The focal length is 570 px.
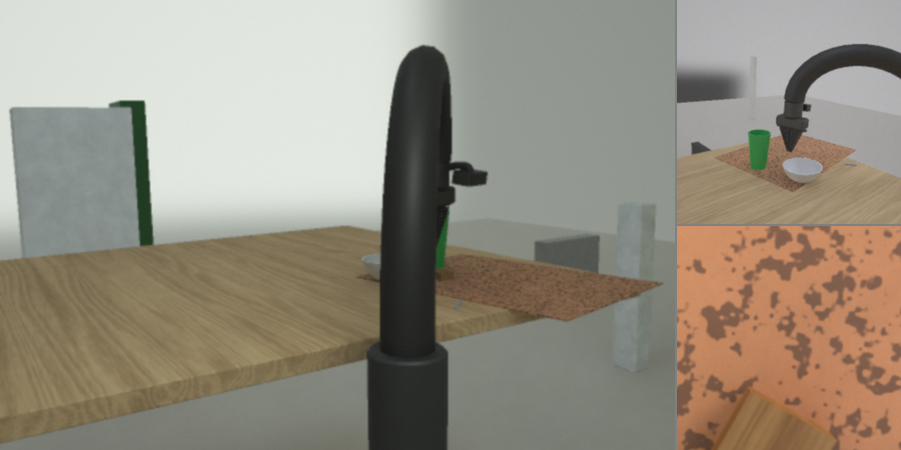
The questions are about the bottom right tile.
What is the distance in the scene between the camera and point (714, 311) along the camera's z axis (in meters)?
0.167

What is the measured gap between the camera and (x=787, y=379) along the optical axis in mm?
170

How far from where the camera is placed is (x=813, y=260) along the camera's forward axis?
0.169 metres

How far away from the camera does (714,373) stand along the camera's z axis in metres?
0.167

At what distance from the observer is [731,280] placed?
6.56 inches
